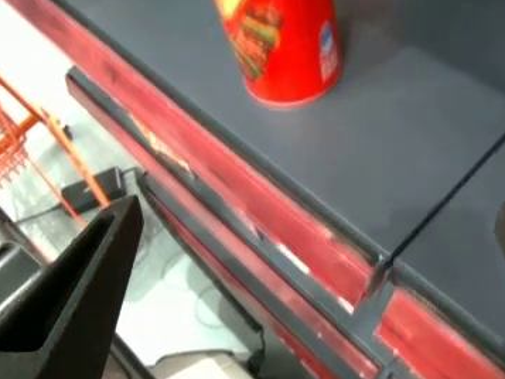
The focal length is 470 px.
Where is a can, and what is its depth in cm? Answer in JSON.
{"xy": [273, 6], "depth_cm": 22.3}
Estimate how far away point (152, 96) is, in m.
0.33
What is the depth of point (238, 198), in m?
0.31
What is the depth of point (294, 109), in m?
0.30
